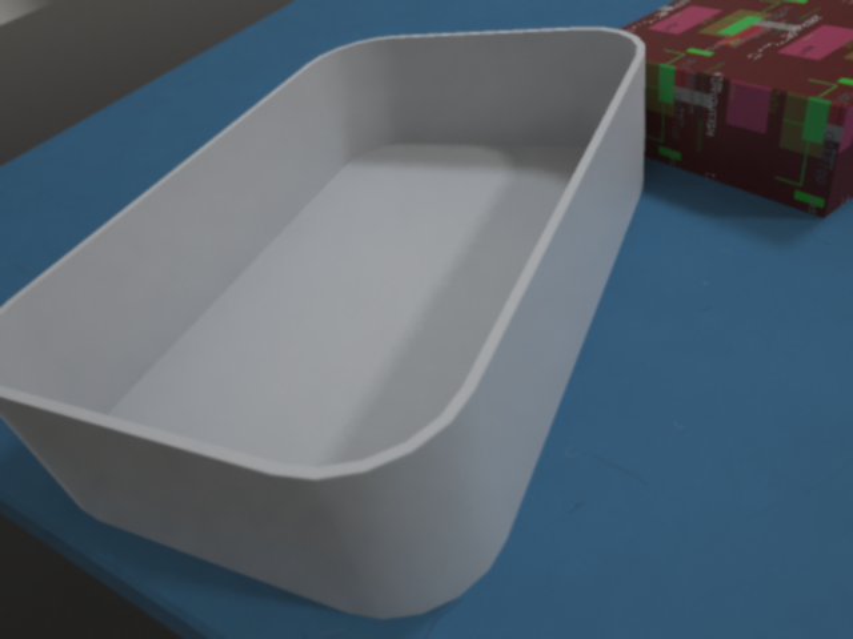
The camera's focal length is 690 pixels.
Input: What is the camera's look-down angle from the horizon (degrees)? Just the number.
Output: 39
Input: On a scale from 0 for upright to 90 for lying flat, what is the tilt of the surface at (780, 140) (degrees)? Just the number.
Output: 0
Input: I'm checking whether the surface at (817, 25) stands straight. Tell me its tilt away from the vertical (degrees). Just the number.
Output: 90
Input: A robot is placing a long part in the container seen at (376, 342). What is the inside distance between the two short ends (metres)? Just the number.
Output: 0.235
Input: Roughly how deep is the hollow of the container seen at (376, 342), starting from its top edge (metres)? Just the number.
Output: 0.055
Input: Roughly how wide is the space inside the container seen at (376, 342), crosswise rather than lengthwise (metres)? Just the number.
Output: 0.149
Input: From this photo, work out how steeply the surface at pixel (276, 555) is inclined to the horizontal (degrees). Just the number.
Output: 90
